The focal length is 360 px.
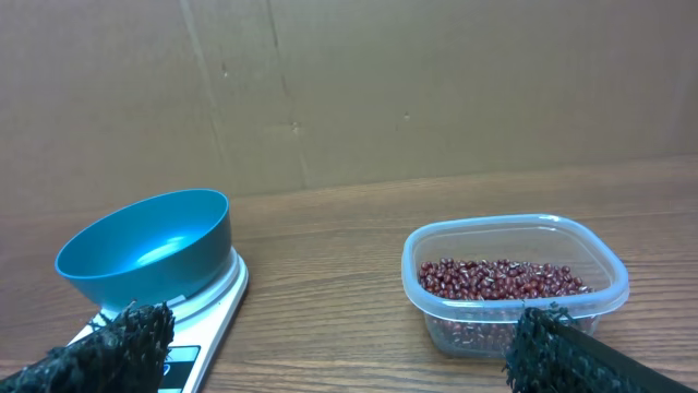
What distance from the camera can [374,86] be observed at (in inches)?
22.35

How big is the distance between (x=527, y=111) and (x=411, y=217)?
25.7cm

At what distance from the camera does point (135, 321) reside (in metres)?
0.081

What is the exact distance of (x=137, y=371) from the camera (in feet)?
0.268

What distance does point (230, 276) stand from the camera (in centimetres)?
37.9

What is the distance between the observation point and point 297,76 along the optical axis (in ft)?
1.893

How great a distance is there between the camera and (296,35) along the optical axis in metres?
0.551

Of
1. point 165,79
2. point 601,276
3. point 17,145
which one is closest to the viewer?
point 601,276

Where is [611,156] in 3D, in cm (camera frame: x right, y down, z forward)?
(42.7, -6.2, 56.6)

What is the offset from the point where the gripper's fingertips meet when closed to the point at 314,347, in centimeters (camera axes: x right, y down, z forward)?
(-2.9, 10.5, 22.8)

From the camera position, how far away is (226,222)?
36.7 centimetres

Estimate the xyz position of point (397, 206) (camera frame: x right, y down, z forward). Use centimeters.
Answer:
(7.8, 1.8, 53.8)

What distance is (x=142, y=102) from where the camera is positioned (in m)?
0.628

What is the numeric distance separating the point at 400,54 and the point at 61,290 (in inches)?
23.03

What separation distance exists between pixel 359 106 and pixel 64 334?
49.0 centimetres

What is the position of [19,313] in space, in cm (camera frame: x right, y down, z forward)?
(-41.0, 14.9, 44.1)

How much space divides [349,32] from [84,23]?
444mm

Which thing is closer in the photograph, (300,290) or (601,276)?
(601,276)

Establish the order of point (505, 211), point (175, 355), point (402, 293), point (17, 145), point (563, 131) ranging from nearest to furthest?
point (175, 355) < point (402, 293) < point (505, 211) < point (563, 131) < point (17, 145)

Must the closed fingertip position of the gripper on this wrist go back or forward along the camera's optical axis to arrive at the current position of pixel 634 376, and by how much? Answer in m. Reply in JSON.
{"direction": "back", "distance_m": 0.035}

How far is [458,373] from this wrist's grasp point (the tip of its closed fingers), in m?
0.229

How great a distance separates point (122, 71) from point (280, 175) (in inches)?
12.75

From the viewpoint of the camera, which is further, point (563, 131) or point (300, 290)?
point (563, 131)

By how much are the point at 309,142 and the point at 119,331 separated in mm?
558

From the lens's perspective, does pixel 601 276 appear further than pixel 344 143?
No

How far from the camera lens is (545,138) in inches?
22.30

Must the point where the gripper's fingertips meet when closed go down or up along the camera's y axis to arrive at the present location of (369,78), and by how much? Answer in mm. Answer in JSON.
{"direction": "up", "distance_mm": 220}
